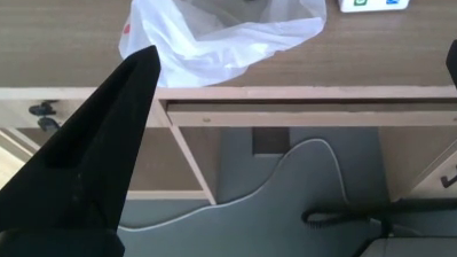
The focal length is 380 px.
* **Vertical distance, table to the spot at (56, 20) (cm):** 0.0
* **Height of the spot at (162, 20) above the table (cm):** 11.2
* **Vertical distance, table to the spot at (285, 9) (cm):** 1.6
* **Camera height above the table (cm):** 40.2
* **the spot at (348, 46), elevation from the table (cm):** 0.0
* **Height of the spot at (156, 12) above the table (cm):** 11.6
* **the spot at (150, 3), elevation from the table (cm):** 11.9
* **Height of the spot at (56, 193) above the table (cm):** 32.6
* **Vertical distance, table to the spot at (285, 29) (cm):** 6.7
